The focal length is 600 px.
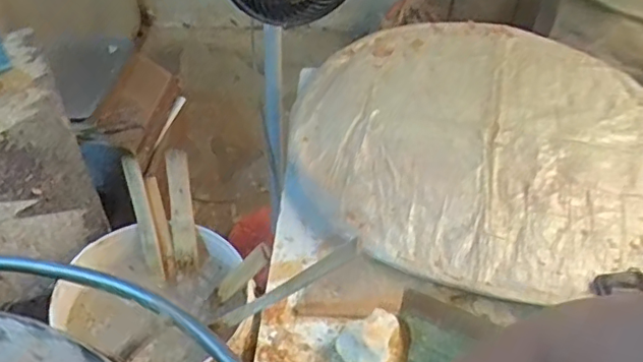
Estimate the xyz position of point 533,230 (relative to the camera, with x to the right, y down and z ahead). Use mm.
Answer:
(317, 74, 917)

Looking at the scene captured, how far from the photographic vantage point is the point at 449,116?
3.468ft

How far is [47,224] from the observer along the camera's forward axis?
3.286 ft

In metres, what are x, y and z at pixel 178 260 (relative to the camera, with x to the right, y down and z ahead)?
(-0.226, 0.126, 0.939)

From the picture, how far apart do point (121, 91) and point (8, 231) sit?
0.553 m

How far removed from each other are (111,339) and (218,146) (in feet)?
4.087

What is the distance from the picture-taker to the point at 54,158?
0.958 meters

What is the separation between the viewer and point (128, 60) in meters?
1.445

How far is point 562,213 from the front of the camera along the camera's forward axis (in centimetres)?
94.0

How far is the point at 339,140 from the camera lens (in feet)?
3.538

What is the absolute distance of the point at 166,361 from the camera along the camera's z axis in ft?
2.744

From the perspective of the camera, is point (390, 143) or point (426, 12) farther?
point (426, 12)

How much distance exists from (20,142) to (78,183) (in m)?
0.122

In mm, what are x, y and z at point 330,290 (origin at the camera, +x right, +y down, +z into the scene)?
(13, 163, 896)

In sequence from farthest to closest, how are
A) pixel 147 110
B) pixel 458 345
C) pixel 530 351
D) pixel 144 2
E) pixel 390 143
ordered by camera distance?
1. pixel 144 2
2. pixel 147 110
3. pixel 390 143
4. pixel 458 345
5. pixel 530 351

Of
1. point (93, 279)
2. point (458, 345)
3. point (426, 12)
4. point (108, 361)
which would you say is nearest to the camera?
point (108, 361)

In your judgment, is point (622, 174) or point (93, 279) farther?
point (622, 174)

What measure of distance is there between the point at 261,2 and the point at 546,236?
0.595 meters

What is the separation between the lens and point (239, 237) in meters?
1.735

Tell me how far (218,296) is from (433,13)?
65.68 inches

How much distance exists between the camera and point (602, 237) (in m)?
0.910

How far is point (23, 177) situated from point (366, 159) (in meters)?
0.553

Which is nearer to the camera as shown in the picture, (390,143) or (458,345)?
(458,345)
